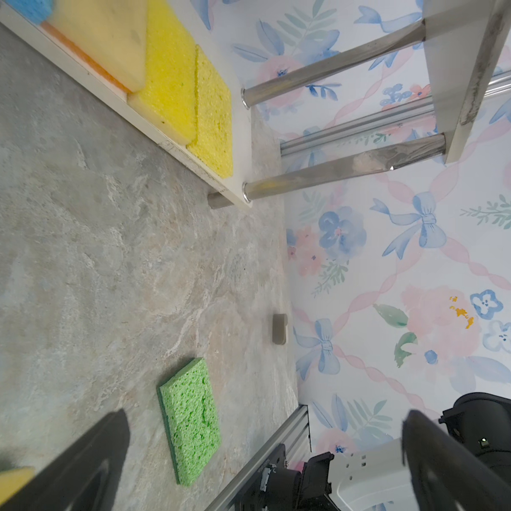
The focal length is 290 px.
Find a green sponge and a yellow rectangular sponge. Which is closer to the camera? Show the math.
Green sponge: pixel (187, 400), depth ≈ 34.2 cm
Yellow rectangular sponge: pixel (105, 25), depth ≈ 20.8 cm
Compare the depths: 20.8 < 34.2
Answer: yellow rectangular sponge
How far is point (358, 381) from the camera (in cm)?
76.1
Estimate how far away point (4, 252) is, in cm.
20.8
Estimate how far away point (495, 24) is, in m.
0.19
